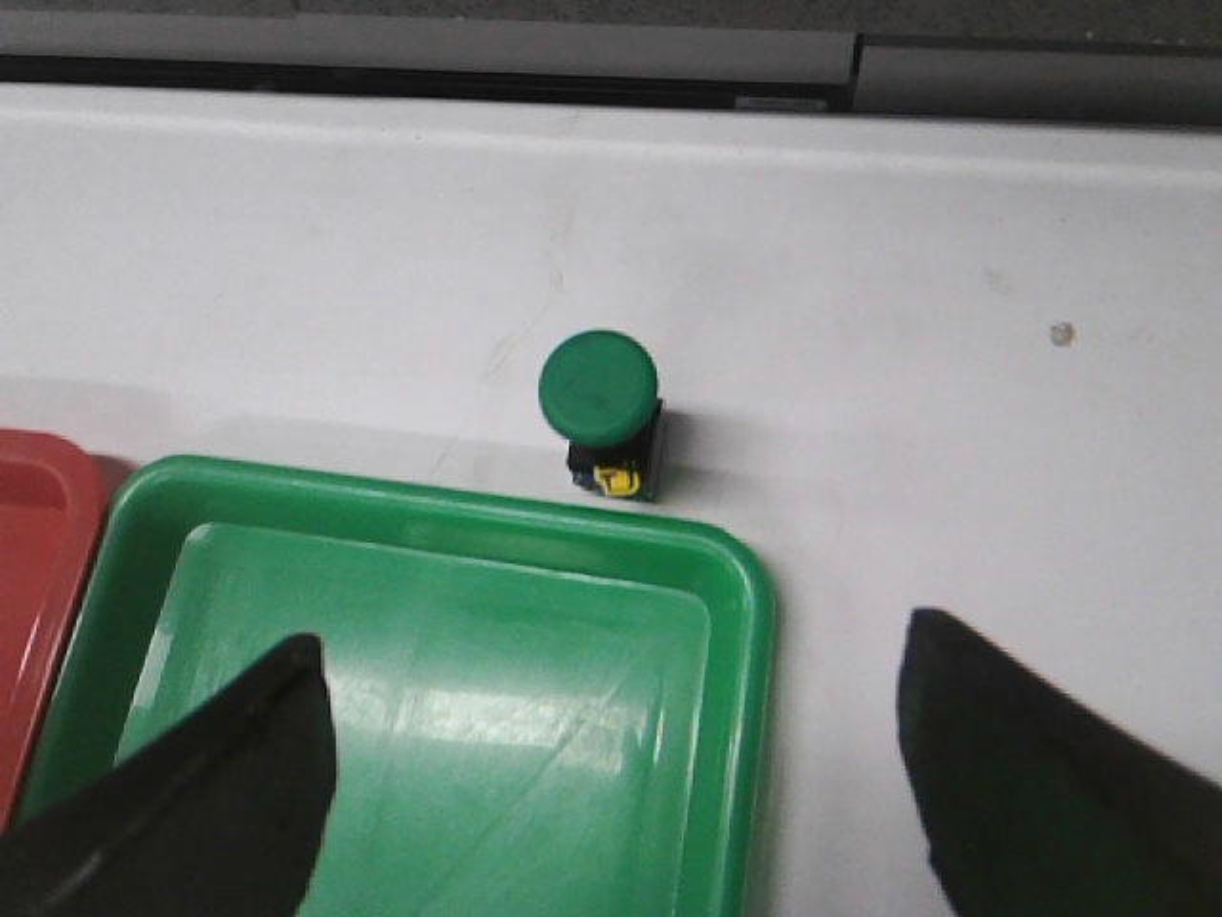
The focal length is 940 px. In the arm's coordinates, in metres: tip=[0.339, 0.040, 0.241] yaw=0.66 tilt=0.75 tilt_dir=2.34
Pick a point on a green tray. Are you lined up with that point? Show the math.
Green tray: pixel (548, 669)
Where the gripper would land, going straight down: (698, 774)
Offset right in the picture ~ -0.052 m
Offset up in the picture ~ 0.038 m
Picture right, in the arm's axes = (cos(yaw), sin(yaw)) = (cos(0.66), sin(0.66)) = (0.790, 0.613)
Picture up, in the arm's axes = (-sin(yaw), cos(yaw)) = (-0.613, 0.790)
Move = offset right * picture right + offset up * picture up = -0.052 * (0.790, 0.613) + 0.038 * (-0.613, 0.790) = (-0.064, -0.002) m
New position = tip + move = (0.339, 0.040) + (-0.064, -0.002) = (0.275, 0.038) m
Distance to move = sqrt((-0.064)**2 + (-0.002)**2) = 0.064 m
Lined up (within 0.02 m)? 0.064 >= 0.02, so no
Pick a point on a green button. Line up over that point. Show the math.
Green button: pixel (600, 377)
Where the gripper would land, going straight down: (698, 774)
Offset right in the picture ~ -0.021 m
Offset up in the picture ~ 0.115 m
Picture right, in the arm's axes = (cos(yaw), sin(yaw)) = (cos(0.66), sin(0.66)) = (0.790, 0.613)
Picture up, in the arm's axes = (-sin(yaw), cos(yaw)) = (-0.613, 0.790)
Move = offset right * picture right + offset up * picture up = -0.021 * (0.790, 0.613) + 0.115 * (-0.613, 0.790) = (-0.087, 0.078) m
New position = tip + move = (0.339, 0.040) + (-0.087, 0.078) = (0.252, 0.118) m
Distance to move = sqrt((-0.087)**2 + 0.078**2) = 0.117 m
Lined up already (within 0.02 m)? 0.117 >= 0.02, so no
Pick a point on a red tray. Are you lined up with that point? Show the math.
Red tray: pixel (52, 497)
Where the gripper would land, going straight down: (698, 774)
Offset right in the picture ~ -0.251 m
Offset up in the picture ~ 0.112 m
Picture right, in the arm's axes = (cos(yaw), sin(yaw)) = (cos(0.66), sin(0.66)) = (0.790, 0.613)
Picture up, in the arm's axes = (-sin(yaw), cos(yaw)) = (-0.613, 0.790)
Move = offset right * picture right + offset up * picture up = -0.251 * (0.790, 0.613) + 0.112 * (-0.613, 0.790) = (-0.267, -0.065) m
New position = tip + move = (0.339, 0.040) + (-0.267, -0.065) = (0.072, -0.025) m
Distance to move = sqrt((-0.267)**2 + (-0.065)**2) = 0.275 m
Lined up (within 0.02 m)? 0.275 >= 0.02, so no
